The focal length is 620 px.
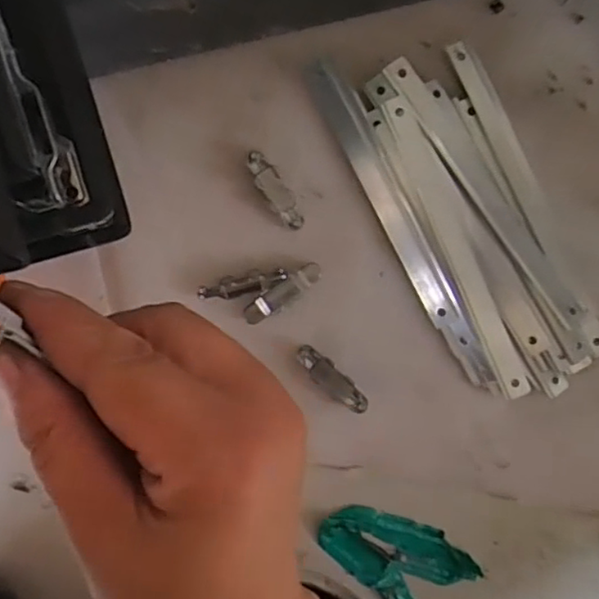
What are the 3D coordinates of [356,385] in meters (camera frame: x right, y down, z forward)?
(0.039, 0.059, 0.425)

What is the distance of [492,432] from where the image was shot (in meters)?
0.444

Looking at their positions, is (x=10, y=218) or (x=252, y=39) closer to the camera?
(x=10, y=218)

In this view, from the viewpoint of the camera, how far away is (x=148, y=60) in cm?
40.9

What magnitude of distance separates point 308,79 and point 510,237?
0.586 ft

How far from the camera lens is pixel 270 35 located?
423 millimetres

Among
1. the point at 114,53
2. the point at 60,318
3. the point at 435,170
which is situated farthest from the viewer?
the point at 435,170

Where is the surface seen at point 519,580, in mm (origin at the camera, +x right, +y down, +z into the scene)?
(167, 213, 469)

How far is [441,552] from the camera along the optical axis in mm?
454

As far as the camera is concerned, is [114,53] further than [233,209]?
No

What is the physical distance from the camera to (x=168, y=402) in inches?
6.19

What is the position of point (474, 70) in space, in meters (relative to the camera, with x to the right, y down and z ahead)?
(0.123, -0.161, 0.435)

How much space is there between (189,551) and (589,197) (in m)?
0.400

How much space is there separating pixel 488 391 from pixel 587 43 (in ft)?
0.849

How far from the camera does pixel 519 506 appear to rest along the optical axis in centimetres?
45.7

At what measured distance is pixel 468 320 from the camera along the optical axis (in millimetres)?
431

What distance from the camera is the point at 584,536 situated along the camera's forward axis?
0.475m

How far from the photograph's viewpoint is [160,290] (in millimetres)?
418

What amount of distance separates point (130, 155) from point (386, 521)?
31.3 cm

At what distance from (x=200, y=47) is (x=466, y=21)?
18.6 cm

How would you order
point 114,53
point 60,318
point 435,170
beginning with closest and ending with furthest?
point 60,318 < point 114,53 < point 435,170

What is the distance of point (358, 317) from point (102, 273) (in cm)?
17.4

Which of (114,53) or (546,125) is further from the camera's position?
(546,125)
